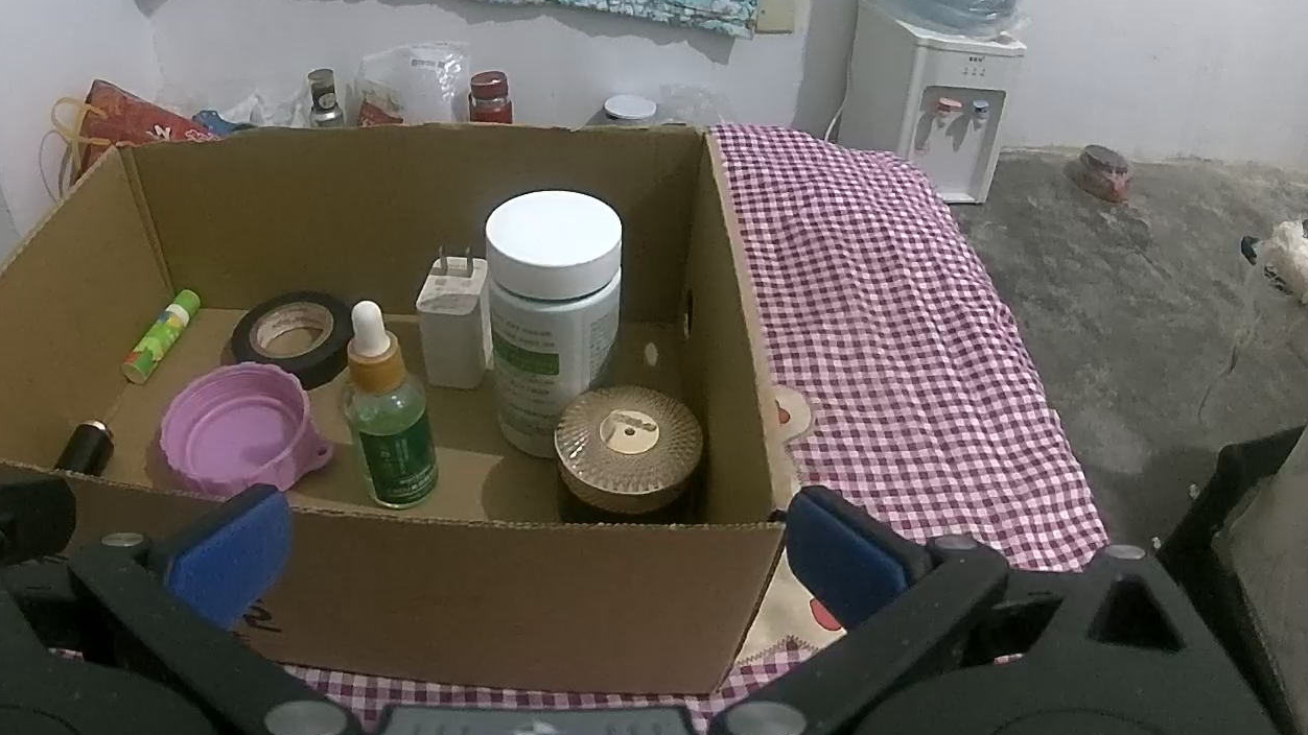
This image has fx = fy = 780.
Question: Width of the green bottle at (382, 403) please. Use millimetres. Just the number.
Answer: 36

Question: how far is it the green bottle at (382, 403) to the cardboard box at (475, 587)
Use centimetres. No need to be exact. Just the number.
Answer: 11

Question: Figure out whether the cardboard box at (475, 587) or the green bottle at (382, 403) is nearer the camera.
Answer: cardboard box

